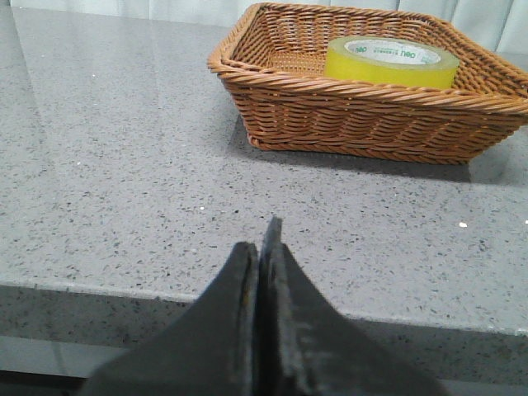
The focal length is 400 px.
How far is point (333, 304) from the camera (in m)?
0.19
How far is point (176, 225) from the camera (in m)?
0.23
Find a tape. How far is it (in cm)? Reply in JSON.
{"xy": [382, 62], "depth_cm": 31.8}
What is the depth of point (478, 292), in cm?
20.0
